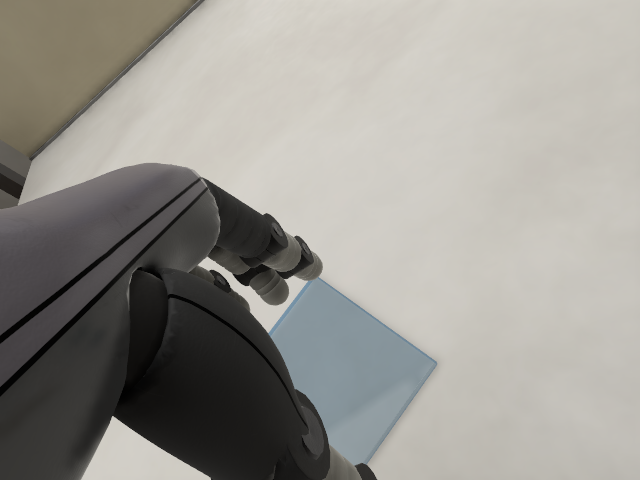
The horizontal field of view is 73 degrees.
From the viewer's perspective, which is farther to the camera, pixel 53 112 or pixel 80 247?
pixel 53 112

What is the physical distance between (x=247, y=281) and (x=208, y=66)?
3.204ft

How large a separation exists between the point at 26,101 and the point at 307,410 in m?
1.68

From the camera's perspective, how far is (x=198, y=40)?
118.5 centimetres

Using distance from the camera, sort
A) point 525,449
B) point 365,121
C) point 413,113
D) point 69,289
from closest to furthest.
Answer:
point 69,289
point 525,449
point 413,113
point 365,121

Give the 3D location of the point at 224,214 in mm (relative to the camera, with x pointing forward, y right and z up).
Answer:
(135, -30, 8)

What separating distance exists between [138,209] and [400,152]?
47.1cm

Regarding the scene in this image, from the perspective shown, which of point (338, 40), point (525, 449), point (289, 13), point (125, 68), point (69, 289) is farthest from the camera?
point (125, 68)

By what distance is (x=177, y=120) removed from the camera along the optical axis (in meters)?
0.97

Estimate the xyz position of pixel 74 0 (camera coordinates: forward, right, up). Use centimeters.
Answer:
(126.5, -72.1, 70.3)

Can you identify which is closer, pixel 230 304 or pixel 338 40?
pixel 230 304

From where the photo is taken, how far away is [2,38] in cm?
127.1

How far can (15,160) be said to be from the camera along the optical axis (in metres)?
2.48

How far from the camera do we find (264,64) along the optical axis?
0.87 meters

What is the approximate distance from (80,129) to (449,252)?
4.465ft

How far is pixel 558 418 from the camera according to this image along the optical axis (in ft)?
0.99

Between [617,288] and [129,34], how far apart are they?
1.50 m

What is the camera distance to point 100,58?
1.38 m

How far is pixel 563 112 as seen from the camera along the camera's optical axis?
428 mm

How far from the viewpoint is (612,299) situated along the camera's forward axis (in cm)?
32.2

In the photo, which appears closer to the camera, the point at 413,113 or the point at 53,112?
the point at 413,113

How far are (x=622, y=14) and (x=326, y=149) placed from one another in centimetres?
36.3

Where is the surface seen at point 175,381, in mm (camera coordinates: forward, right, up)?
(72, -24, -24)
